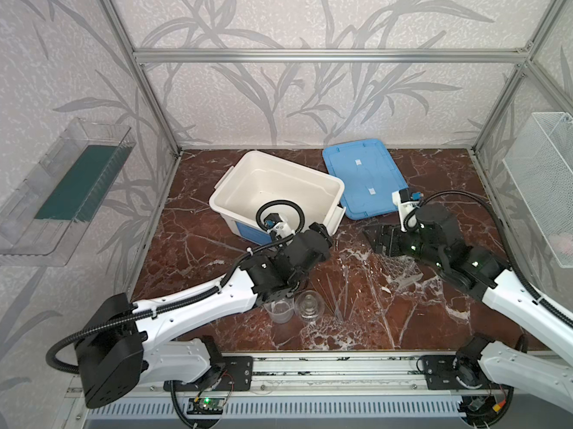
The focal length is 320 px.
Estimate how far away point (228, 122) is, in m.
1.188
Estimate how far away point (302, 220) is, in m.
0.610
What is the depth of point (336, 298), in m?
0.866
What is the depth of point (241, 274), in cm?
54.5
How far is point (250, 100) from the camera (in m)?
1.116
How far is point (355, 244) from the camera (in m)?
0.974
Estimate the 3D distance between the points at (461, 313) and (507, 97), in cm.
71.7
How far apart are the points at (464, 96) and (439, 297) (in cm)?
68.7
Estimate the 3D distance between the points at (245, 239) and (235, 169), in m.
0.216
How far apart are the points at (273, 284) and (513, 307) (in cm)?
38.4
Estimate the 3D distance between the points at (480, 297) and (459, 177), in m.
0.699
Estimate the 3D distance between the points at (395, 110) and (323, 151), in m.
0.302
